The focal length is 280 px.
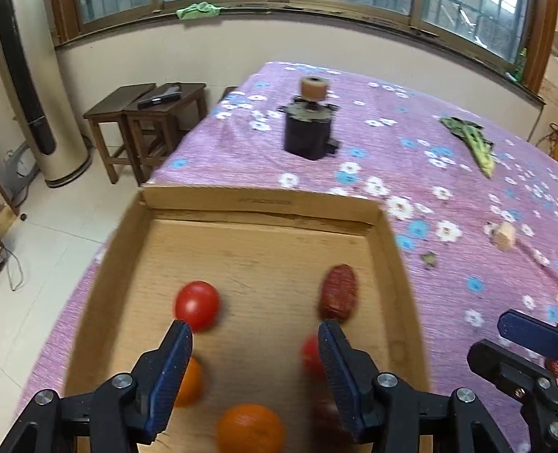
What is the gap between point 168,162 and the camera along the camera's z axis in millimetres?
310

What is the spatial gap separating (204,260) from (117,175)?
1.579 meters

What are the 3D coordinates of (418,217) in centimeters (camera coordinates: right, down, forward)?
(14.2, -1.2, 26.2)

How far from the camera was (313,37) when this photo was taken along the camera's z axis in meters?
1.034

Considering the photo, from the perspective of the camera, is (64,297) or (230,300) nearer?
(230,300)

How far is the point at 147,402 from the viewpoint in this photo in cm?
6.2

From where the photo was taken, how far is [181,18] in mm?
993

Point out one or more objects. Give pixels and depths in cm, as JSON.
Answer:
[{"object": "date", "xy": [339, 294], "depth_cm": 17.9}, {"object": "box", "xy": [259, 202], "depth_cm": 22.4}]

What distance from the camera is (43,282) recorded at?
0.959 metres

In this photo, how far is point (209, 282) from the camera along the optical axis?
198mm

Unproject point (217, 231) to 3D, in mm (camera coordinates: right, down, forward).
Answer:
(-51, 4, 231)

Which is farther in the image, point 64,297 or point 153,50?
point 153,50

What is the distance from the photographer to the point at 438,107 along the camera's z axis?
526 millimetres

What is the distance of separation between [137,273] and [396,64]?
1303mm

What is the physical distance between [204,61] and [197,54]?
0.188 feet

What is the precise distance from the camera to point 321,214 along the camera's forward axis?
9.10 inches

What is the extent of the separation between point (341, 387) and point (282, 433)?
0.221 ft

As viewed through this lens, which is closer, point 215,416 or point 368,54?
point 215,416
